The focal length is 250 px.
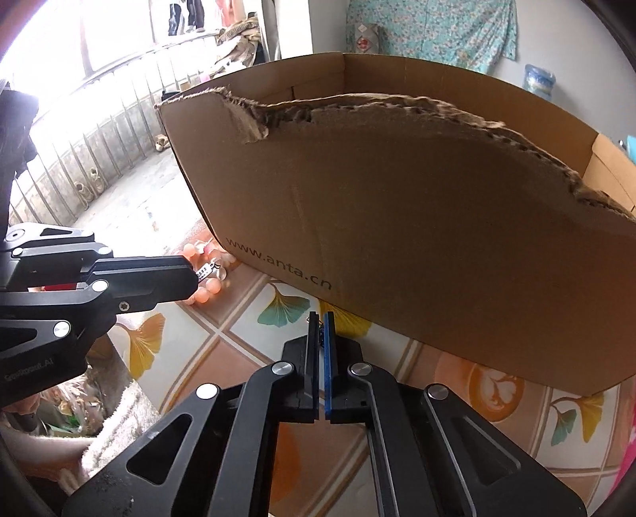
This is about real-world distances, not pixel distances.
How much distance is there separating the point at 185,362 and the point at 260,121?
0.13 meters

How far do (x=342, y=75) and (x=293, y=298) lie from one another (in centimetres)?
23.0

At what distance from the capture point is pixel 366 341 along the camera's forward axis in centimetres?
12.1

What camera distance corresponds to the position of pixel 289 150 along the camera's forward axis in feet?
0.22

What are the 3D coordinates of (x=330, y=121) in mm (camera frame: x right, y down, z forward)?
(1, -35, 54)

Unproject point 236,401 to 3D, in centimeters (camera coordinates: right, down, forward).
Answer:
(-2.8, 4.4, 6.4)

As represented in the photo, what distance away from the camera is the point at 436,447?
1.77 inches

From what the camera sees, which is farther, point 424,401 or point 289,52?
point 289,52

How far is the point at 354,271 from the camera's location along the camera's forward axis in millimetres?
99

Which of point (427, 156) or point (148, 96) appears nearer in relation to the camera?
point (427, 156)

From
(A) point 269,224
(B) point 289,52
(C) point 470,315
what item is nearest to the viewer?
(C) point 470,315

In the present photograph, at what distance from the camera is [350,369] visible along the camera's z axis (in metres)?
0.07

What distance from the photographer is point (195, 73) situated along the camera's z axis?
160.5 centimetres

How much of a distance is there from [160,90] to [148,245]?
2395mm

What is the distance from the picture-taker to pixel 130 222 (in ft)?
0.69

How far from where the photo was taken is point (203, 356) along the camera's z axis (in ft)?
0.39

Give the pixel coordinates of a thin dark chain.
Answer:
(320, 337)

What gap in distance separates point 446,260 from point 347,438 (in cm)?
8.9
